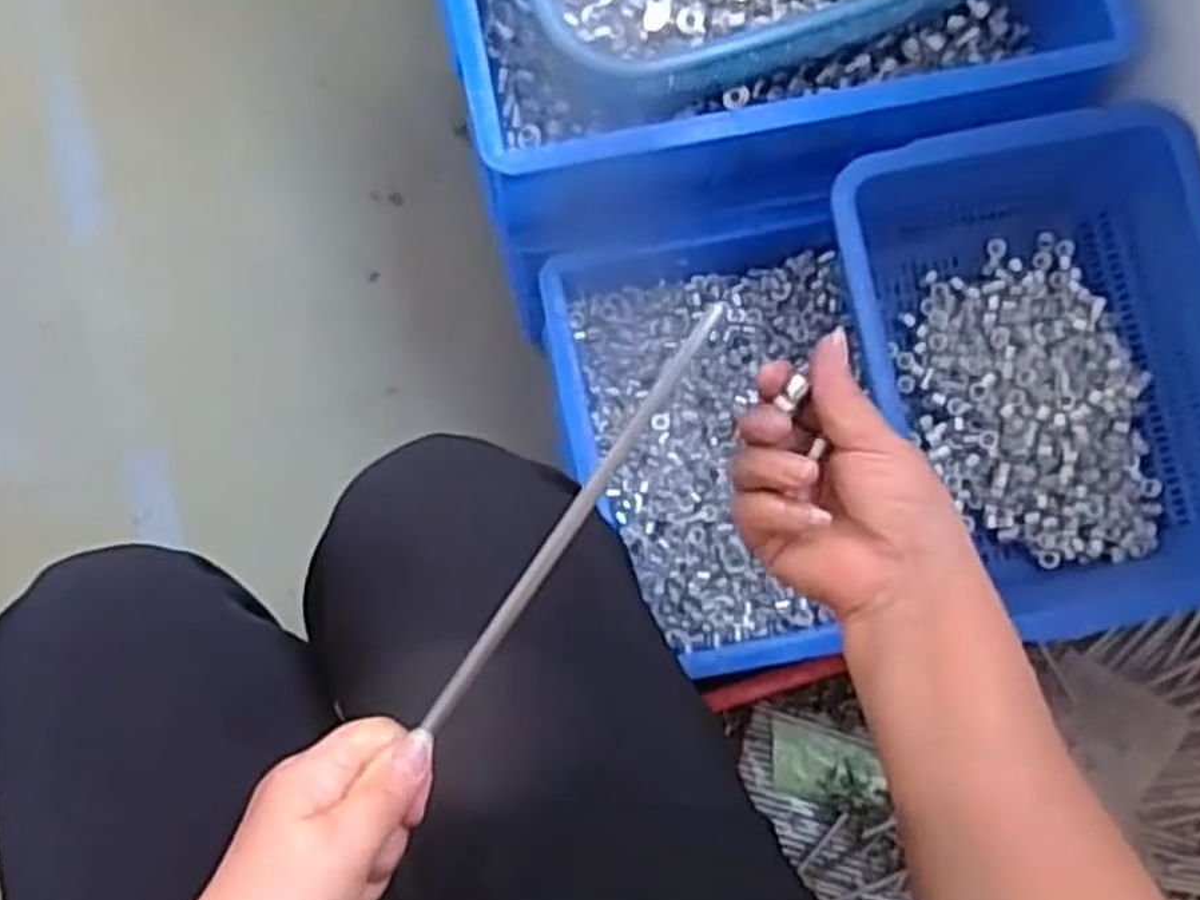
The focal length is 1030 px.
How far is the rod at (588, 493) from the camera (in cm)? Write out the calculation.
Edge pixels: (721, 302), (421, 740)
Physical size ~ 21.7 cm
Apparent size = sqrt((721 - 421)**2 + (740 - 302)**2) = 531 px
Depth = focal length * physical size / apparent size = 1030 * 21.7 / 531 = 42.1 cm
